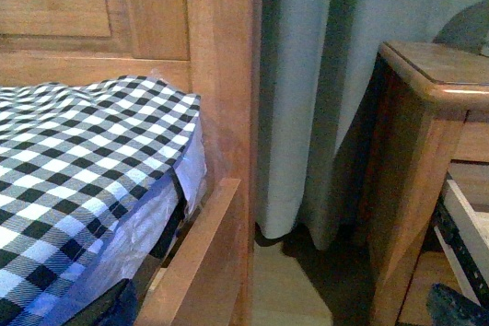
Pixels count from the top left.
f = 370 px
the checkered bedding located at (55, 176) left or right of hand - Left
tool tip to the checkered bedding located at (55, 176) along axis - 11 centimetres
